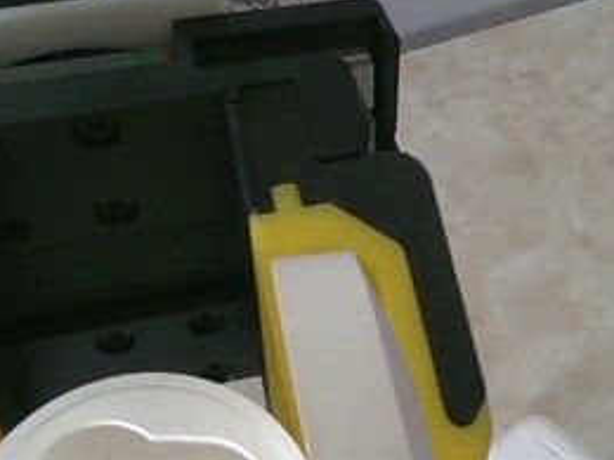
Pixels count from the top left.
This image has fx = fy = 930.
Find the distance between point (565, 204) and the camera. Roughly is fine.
53 cm
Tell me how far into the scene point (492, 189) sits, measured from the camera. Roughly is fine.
56 cm
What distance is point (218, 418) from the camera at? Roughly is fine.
11 cm
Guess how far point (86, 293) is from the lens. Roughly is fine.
16 cm
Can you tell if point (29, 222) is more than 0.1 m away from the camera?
Yep
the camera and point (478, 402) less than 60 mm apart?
Nope
